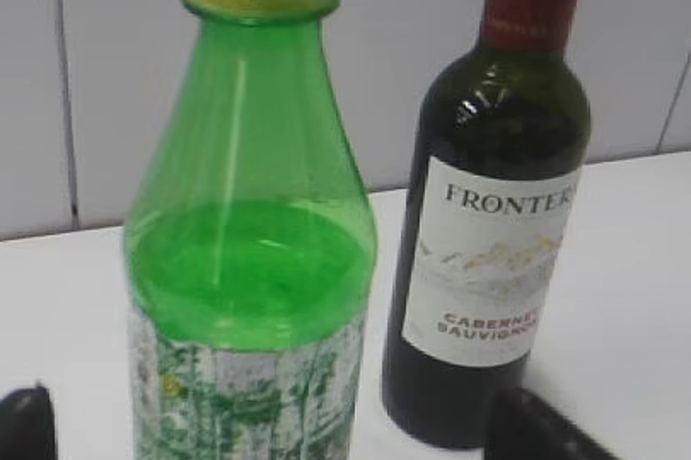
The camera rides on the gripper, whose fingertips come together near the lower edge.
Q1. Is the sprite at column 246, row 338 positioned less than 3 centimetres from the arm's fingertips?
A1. nope

